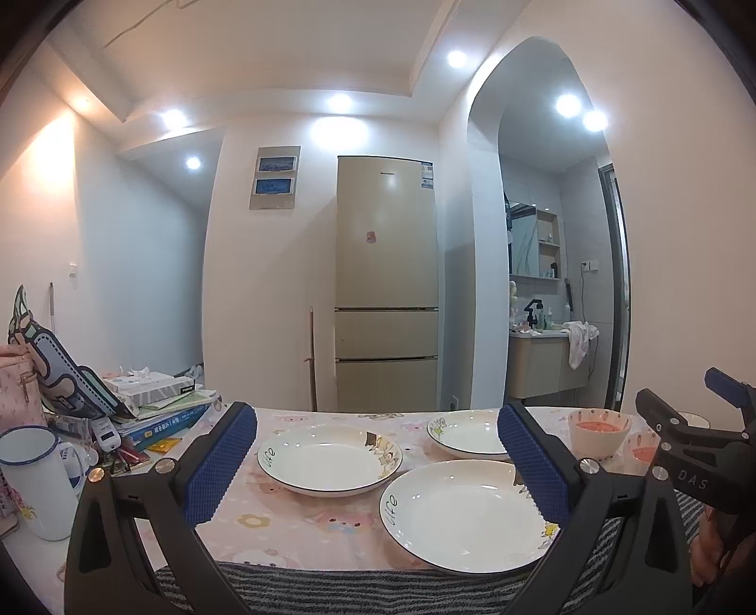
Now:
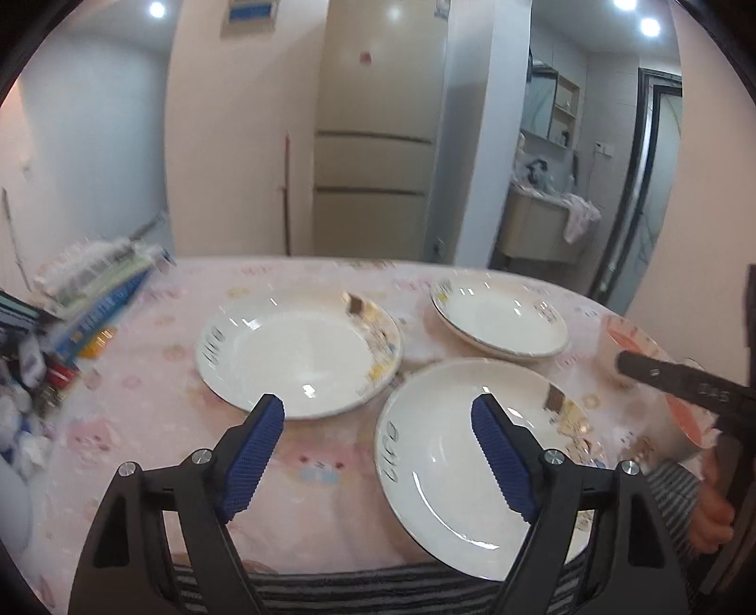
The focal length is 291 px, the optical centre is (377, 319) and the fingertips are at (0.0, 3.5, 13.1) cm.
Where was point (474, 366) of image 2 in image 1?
[456, 464]
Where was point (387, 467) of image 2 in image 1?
[389, 518]
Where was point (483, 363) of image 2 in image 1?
[465, 461]
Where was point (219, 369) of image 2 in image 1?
[273, 470]
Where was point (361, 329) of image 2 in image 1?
[375, 453]
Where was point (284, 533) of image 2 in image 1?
[313, 558]
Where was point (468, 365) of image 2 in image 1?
[451, 464]
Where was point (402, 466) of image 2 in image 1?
[400, 518]
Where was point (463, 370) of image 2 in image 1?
[448, 468]
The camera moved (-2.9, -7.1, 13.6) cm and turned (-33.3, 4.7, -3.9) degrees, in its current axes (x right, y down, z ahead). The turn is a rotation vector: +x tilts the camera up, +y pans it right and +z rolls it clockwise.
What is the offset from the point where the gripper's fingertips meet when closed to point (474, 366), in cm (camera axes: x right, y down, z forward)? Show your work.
In image 1: (456, 464)
Lens distortion: too large to triangulate
Depth by eye ≈ 28.1 cm
Right of the camera ≈ 9.8 cm
Down from the camera ≈ 4.8 cm
From the fingertips = (right, down, depth) - fingertips = (9.8, 4.8, 28.1) - (0.0, 3.5, 13.1) = (9.8, 1.3, 15.0) cm
Between the fingers? no
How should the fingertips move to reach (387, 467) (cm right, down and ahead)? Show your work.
In image 1: (389, 518)
Lens distortion: too large to triangulate
Depth by eye ≈ 18.8 cm
Right of the camera ≈ 0.7 cm
Down from the camera ≈ 10.5 cm
From the fingertips = (right, down, depth) - fingertips = (0.7, 10.5, 18.8) - (0.0, 3.5, 13.1) = (0.7, 7.0, 5.7) cm
Between the fingers? no
